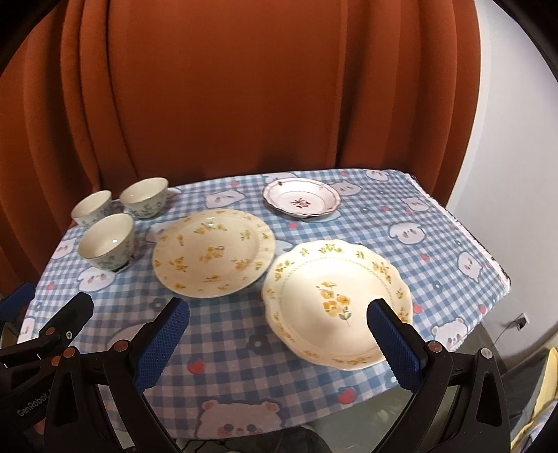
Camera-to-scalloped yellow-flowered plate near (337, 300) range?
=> 29.8 centimetres.
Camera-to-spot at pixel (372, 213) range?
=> 49.5 centimetres.
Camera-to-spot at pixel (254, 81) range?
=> 42.8 centimetres.
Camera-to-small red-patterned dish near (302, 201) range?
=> 50.4 centimetres.
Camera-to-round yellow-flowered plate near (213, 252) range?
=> 36.6 centimetres.
